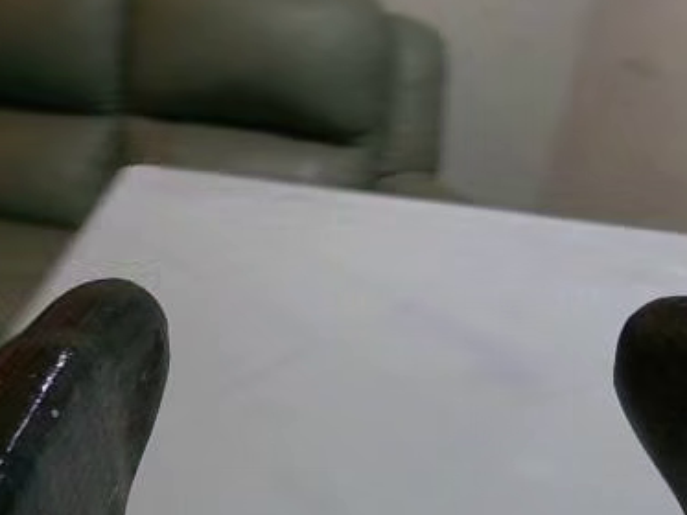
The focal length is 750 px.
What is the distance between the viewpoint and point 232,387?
0.39m

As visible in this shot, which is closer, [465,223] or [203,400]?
[203,400]

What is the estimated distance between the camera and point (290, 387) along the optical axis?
40.3 cm

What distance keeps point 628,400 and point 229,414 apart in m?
0.29

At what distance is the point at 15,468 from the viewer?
0.205 feet

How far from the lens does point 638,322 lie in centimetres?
9.7

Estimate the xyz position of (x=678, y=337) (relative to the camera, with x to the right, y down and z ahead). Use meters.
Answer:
(0.039, 0.009, 0.088)

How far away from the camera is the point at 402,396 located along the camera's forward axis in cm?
41.5

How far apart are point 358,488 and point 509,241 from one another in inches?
20.99

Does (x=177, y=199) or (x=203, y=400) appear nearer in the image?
(x=203, y=400)

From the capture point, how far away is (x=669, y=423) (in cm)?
9.0

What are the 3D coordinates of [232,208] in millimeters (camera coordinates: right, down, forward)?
(-113, -50, 779)

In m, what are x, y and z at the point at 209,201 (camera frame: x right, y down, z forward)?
(-0.138, -0.058, 0.779)

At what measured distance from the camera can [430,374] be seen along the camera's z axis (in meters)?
0.45

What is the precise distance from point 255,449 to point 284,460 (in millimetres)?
15

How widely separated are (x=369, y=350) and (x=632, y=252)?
460mm

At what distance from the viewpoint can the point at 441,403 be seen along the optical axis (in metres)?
0.41

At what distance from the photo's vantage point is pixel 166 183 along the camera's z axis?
2.551 ft

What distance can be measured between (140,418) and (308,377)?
329 millimetres
